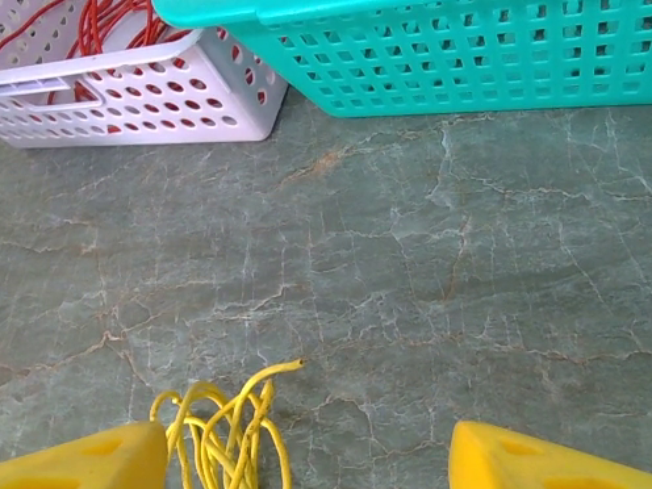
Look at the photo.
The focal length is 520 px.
Work out whether pixel (337, 469) or pixel (157, 475) is the more distant one. Tell me briefly. -> It would be pixel (337, 469).
How much more distant from the viewpoint is pixel (96, 37) than pixel (456, 442)? No need to be exact. Tell me briefly. -> Close to 30cm.
Pixel (62, 363): less than 14cm from camera? -> no
How far does pixel (70, 143) lie from the point of view of this shot? No need to be exact. Tell me briefly. -> 35cm.
how far pixel (337, 469) from pixel (157, 475)
No need to be exact. Tell me briefly. -> It's about 13cm.
